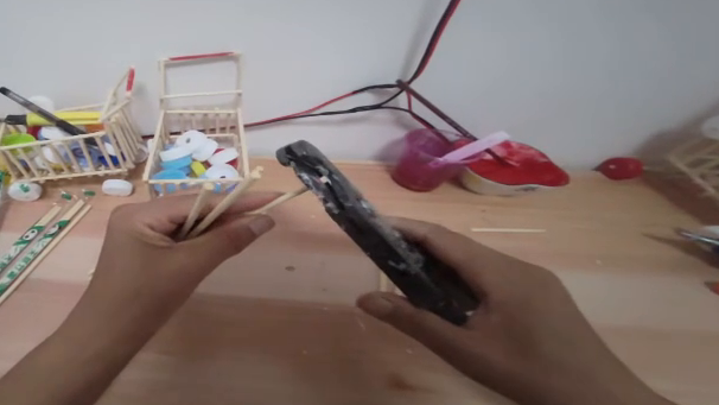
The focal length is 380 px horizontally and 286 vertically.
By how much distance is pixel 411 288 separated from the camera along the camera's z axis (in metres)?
0.24

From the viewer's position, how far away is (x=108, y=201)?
1.097 feet

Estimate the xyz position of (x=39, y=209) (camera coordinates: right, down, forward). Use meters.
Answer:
(-0.305, 0.023, 0.303)

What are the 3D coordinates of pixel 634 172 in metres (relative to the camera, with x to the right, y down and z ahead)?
(0.273, -0.055, 0.587)

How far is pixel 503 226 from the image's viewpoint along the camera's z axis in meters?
0.48

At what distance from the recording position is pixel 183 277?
187mm

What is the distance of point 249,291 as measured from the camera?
1.081 ft

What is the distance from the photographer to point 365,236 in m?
0.22

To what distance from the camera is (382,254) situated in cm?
22.8

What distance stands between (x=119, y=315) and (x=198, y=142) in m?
0.24

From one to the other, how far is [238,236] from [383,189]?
0.29 meters

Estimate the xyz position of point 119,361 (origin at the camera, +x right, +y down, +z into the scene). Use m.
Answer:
(-0.110, 0.106, 0.175)

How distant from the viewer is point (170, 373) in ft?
0.84

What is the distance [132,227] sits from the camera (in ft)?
0.59
